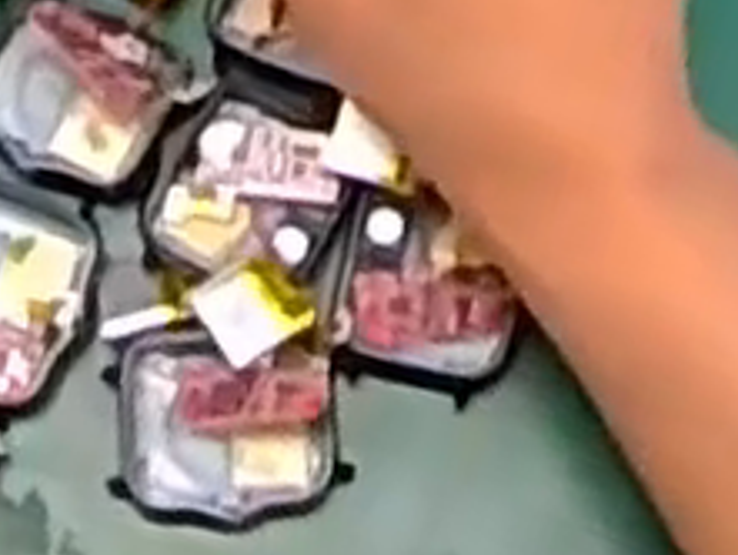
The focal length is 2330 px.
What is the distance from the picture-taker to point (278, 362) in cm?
46.3

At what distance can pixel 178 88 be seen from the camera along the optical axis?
481 mm

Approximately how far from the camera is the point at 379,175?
481mm

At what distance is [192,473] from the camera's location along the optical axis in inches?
18.54

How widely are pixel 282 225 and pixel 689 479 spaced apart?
4.02 inches

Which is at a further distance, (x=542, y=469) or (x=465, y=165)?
(x=542, y=469)

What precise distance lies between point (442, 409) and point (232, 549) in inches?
2.04

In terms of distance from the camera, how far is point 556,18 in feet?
1.37

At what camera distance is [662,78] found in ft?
1.41

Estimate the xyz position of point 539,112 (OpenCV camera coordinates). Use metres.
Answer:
(0.031, -0.030, 0.422)

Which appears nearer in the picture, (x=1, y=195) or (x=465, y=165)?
(x=465, y=165)

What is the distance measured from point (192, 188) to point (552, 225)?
0.09m

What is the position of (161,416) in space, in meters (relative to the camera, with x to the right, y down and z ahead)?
(-0.042, 0.028, 0.472)

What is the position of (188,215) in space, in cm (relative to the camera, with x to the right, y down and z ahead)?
(-3.7, -1.3, 47.8)

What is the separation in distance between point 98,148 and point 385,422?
8.3 centimetres

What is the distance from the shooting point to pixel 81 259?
478mm

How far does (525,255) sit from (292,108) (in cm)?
7.6

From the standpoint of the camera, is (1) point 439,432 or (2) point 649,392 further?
(1) point 439,432

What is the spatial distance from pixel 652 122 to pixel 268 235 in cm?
9.1

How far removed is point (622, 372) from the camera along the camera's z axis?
433mm

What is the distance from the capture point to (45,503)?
470 millimetres
